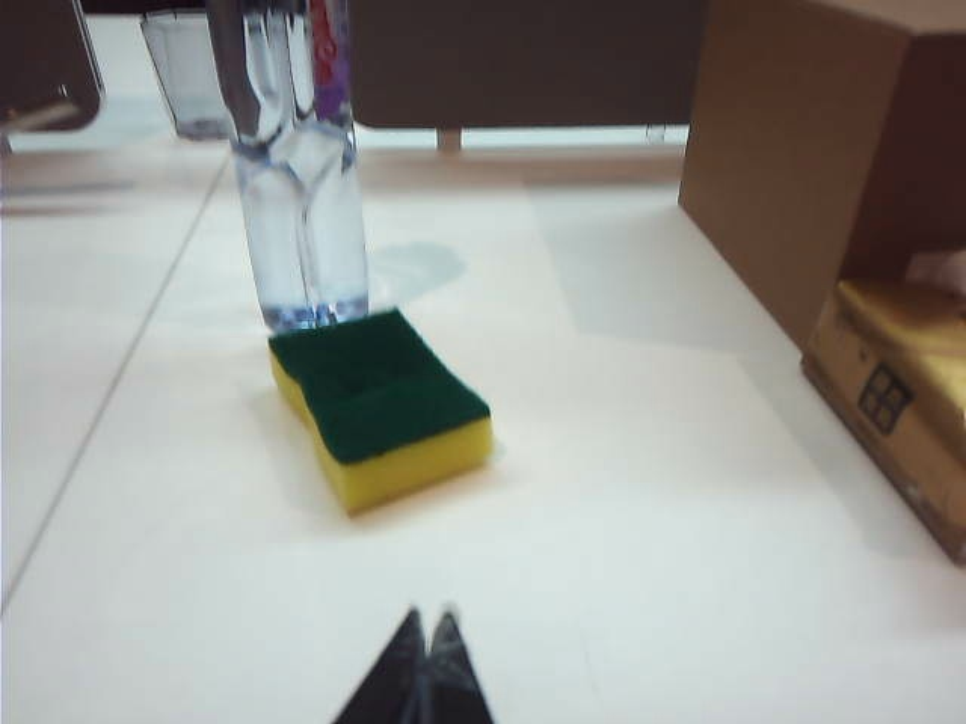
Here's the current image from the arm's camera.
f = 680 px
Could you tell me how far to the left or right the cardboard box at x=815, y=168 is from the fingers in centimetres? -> 17.5 cm right
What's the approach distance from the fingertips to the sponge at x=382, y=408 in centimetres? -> 18.3 cm
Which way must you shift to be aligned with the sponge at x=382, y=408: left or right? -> left
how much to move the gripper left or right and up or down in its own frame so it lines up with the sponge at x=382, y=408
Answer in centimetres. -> 4.1 cm left and 8.0 cm down
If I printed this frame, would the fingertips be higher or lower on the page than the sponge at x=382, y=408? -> lower
